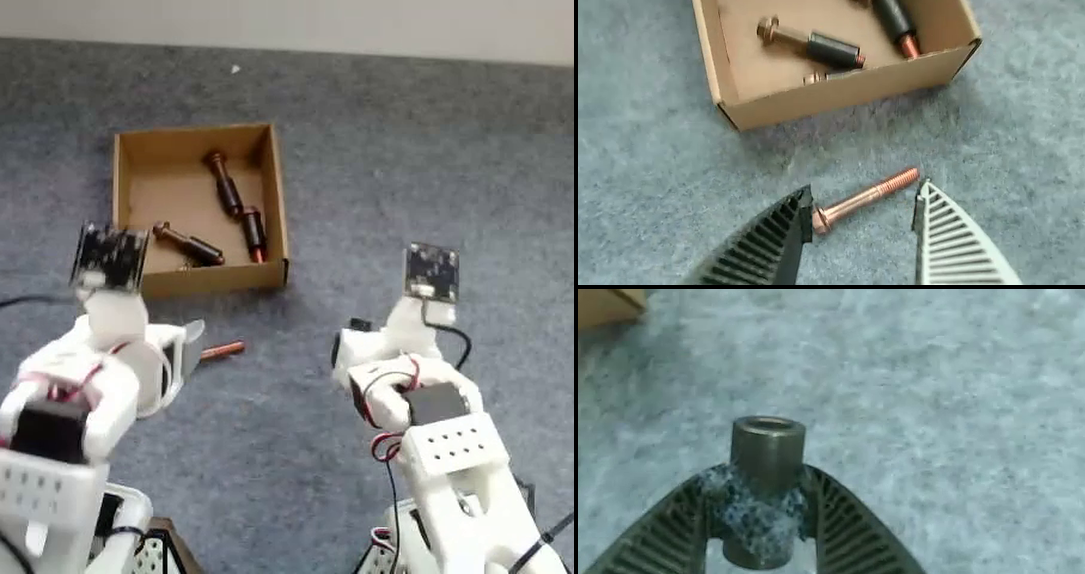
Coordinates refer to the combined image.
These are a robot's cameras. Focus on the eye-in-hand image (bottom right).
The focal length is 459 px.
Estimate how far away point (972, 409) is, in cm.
15.3
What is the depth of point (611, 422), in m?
0.182
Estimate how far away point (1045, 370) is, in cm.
15.0
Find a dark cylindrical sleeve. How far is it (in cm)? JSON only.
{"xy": [767, 441], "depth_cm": 10.4}
